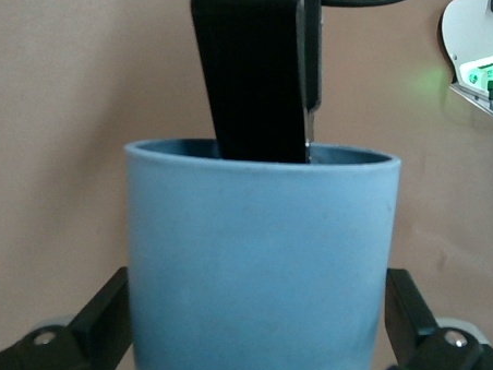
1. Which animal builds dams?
Beavers build dams across streams.
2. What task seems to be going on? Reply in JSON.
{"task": "gripping a cup with something black reaching into it"}
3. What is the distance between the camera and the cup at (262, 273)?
104 mm
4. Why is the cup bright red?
It's not red; it's blue.
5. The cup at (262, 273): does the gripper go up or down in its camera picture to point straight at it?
up
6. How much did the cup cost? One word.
Unknown
